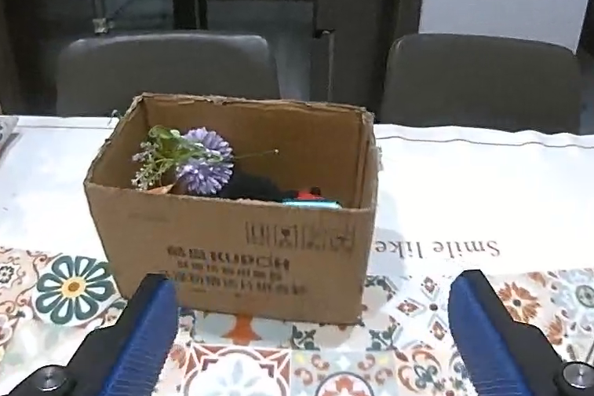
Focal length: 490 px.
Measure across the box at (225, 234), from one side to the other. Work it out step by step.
Physical span ≈ 20.3 cm
Edges: (219, 311), (238, 99)
Span in pixels = √((238 − 219)² + (311 − 99)²) = 213 px
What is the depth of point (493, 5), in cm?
142.5
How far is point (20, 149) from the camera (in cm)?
64.9
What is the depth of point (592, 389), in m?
0.069
